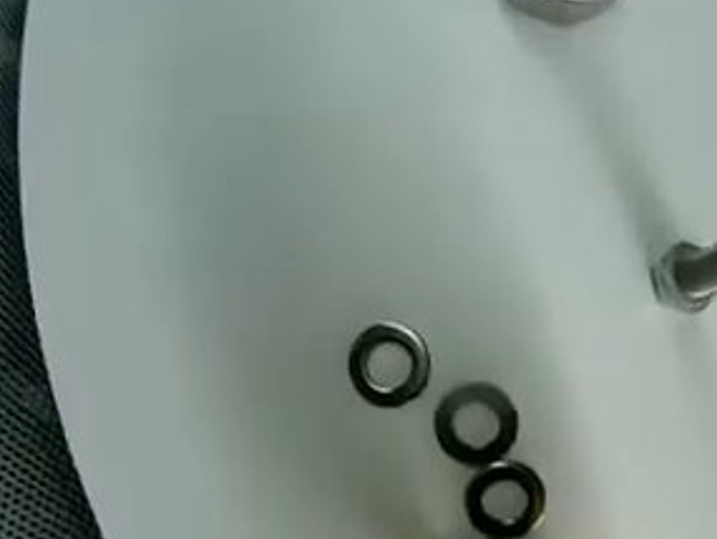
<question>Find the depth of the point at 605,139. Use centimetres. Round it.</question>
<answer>Roughly 12 cm</answer>
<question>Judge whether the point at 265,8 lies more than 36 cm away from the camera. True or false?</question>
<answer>False</answer>
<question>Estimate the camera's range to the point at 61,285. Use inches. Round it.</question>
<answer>Roughly 6 in</answer>
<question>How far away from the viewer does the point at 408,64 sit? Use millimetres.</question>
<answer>Roughly 137 mm</answer>
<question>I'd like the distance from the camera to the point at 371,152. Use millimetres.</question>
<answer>Roughly 135 mm</answer>
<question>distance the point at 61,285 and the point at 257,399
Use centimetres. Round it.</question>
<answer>Roughly 8 cm</answer>
